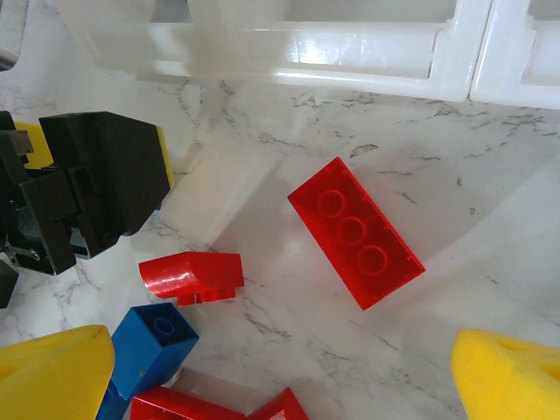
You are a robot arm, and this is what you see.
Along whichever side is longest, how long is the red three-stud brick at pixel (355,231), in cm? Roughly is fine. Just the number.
6

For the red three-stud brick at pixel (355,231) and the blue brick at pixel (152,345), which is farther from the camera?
blue brick

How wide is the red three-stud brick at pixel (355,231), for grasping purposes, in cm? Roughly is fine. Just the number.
3

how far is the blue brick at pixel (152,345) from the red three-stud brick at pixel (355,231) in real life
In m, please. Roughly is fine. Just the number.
0.12

